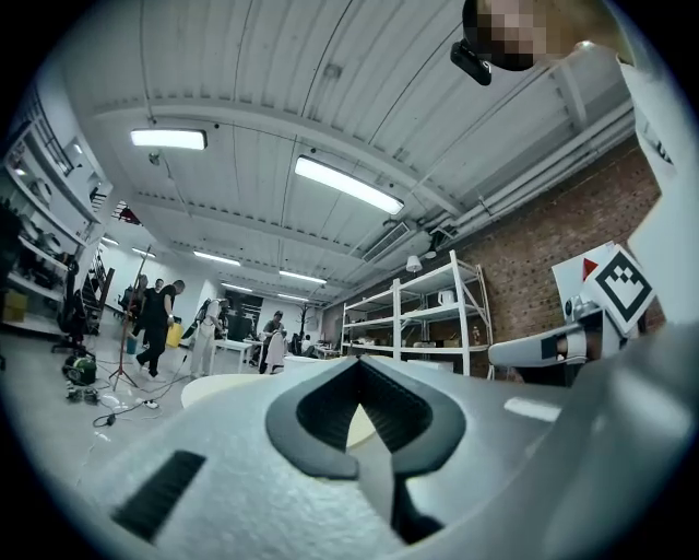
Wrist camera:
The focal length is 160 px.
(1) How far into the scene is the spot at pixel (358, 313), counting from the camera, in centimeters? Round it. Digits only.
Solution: 435
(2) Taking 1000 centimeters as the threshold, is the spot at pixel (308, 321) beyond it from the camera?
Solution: No.
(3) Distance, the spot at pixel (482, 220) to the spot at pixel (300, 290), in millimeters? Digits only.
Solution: 5309
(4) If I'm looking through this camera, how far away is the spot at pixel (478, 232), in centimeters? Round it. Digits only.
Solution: 191
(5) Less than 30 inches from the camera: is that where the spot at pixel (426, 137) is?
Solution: No.
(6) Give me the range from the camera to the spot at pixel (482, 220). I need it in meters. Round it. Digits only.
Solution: 1.67
